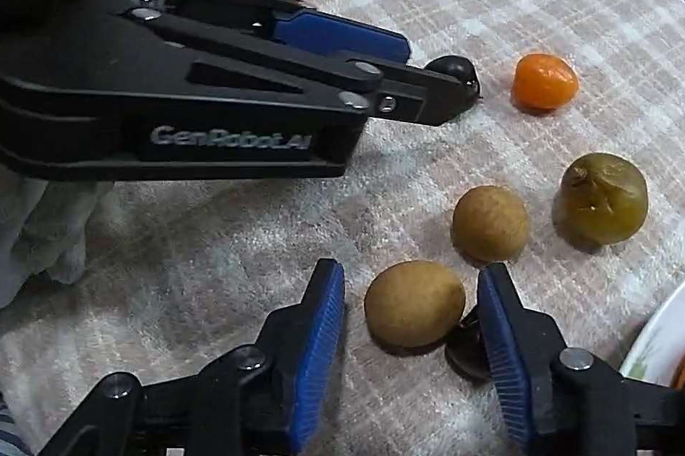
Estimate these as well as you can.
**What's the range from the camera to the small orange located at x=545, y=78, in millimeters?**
181 millimeters.

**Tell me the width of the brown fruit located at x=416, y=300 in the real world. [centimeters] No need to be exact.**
I'd put it at 3 centimeters.

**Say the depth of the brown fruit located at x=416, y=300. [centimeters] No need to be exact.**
About 12 centimeters.

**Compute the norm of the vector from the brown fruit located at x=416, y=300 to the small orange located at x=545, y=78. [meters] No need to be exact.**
Estimated: 0.11 meters.

